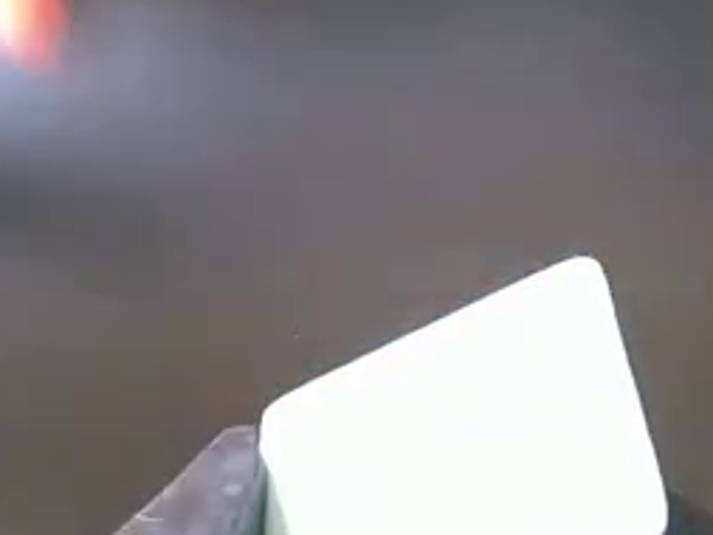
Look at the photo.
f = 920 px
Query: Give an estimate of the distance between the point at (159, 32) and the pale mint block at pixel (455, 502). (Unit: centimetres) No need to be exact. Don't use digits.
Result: twenty-seven centimetres
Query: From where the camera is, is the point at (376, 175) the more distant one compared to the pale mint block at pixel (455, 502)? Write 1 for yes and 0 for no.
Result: 1
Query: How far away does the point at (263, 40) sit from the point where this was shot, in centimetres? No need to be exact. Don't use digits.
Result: twenty-nine centimetres
